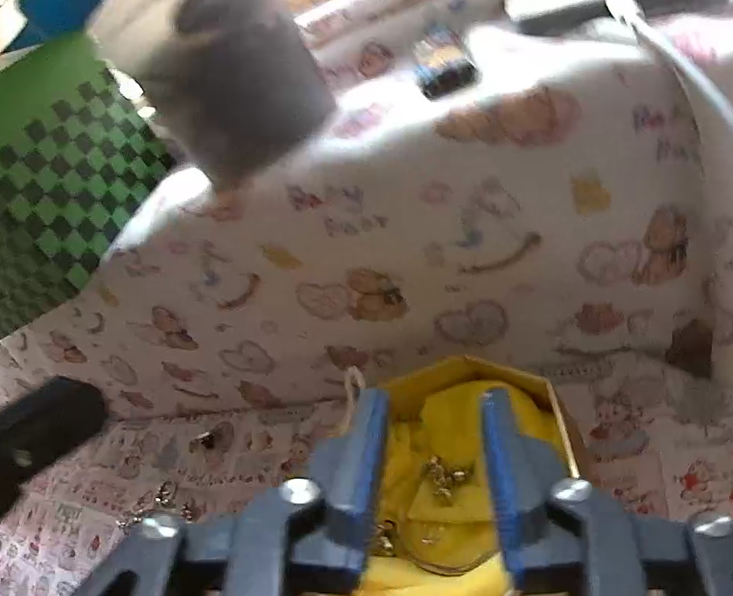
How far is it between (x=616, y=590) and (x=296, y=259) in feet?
0.59

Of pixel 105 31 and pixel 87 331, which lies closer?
pixel 105 31

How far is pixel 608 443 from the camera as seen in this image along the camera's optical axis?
18.6 cm

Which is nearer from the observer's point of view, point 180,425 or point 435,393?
point 435,393

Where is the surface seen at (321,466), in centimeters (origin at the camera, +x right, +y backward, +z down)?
(-1.0, -9.4, 3.5)

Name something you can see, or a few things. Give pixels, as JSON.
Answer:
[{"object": "thin gold bangle", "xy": [439, 566]}]

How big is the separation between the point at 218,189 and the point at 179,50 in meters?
0.07

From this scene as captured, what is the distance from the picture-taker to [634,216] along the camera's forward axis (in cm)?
15.9

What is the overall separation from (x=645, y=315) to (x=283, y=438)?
0.22 meters

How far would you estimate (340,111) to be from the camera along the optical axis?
0.20 meters

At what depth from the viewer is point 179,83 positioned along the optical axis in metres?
0.18

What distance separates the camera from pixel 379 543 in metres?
0.18

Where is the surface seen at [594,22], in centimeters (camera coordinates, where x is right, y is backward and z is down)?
(8.3, -14.2, -10.5)

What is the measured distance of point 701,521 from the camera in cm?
5.9

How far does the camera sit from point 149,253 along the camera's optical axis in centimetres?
22.7

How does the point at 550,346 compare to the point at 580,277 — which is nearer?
the point at 580,277

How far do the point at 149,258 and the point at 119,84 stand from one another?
145 millimetres

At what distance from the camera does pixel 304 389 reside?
28.5cm
